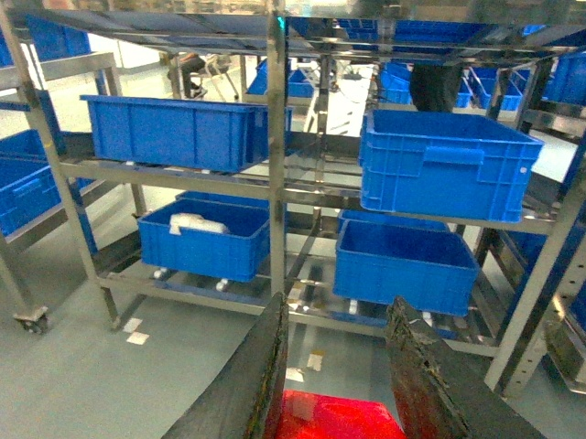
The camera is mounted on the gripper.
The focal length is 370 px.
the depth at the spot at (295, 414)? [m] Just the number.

0.088

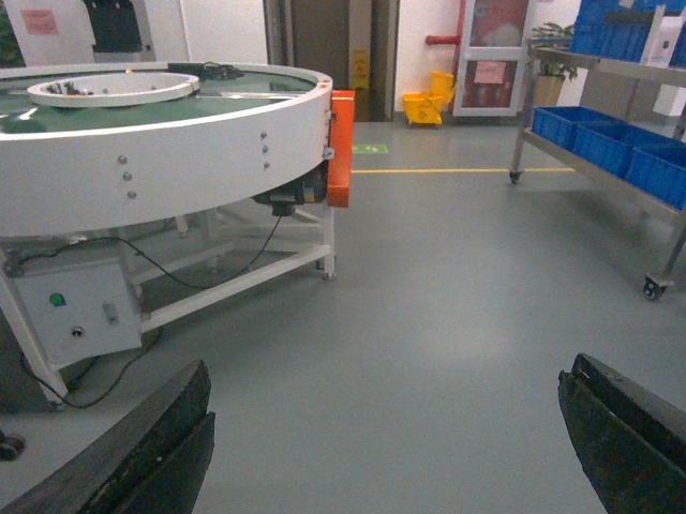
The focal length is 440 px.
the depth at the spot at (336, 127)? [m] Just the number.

1.625

